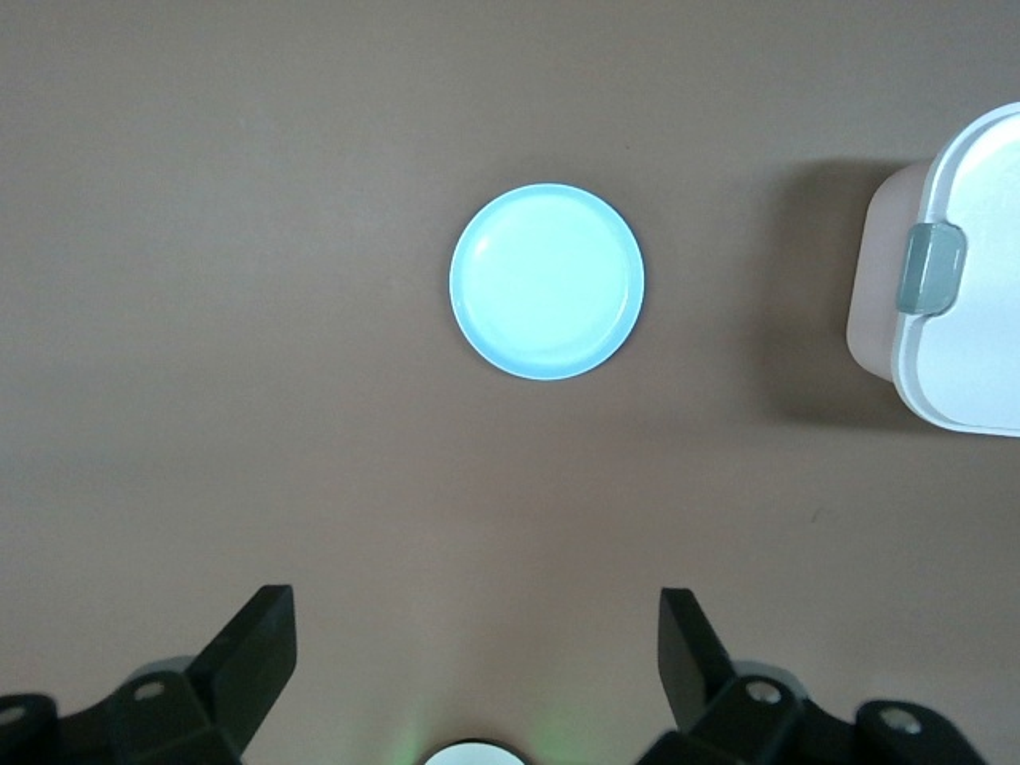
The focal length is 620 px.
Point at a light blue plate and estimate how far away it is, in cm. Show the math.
Position in the image: (545, 282)
Edge pixels: (547, 184), (547, 380)
Span in pixels = 380 - 184 = 196 px
Physical span: about 18.6 cm
Distance = focal length * physical span / span in pixels = 620 * 18.6 / 196 = 58.8 cm
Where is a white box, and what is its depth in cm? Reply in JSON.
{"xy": [965, 341], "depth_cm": 45.3}
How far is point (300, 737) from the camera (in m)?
0.73
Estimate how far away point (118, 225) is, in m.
0.61
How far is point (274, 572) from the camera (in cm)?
68.8
